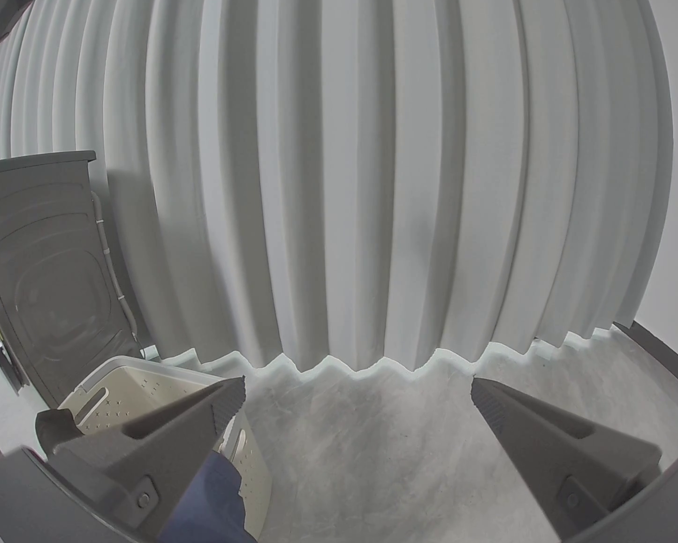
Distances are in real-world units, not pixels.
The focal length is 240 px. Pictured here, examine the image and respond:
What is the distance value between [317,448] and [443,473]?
34.3 cm

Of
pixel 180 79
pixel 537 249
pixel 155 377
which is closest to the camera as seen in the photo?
pixel 155 377

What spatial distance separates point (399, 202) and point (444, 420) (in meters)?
0.674

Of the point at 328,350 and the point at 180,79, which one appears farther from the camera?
the point at 328,350

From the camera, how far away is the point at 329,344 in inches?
34.77

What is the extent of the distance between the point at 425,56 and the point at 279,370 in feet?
3.682

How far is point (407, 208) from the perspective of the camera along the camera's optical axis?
0.663m

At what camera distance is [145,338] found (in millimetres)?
790

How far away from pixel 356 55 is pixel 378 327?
80.7 centimetres

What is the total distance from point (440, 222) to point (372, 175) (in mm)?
227

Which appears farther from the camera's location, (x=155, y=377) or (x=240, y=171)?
(x=240, y=171)

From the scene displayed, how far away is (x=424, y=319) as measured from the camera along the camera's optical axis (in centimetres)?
75.0

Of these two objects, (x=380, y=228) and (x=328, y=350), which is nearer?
(x=380, y=228)

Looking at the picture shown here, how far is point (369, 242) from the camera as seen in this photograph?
2.225 ft

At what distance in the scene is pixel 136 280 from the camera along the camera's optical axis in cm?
74.1

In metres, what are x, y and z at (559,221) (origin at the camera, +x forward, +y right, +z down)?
(0.601, 0.712, -0.152)

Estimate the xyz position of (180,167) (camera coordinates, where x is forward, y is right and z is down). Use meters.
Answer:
(0.645, -0.496, -0.315)

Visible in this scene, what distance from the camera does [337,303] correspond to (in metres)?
0.791

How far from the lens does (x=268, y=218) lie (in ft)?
2.306

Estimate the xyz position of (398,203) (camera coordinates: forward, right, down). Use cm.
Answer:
(67.7, 17.2, -19.7)

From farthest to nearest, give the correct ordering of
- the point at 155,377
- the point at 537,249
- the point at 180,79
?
the point at 537,249 > the point at 180,79 > the point at 155,377

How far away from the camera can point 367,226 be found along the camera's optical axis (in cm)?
65.7

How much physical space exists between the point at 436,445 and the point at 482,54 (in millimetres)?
1121
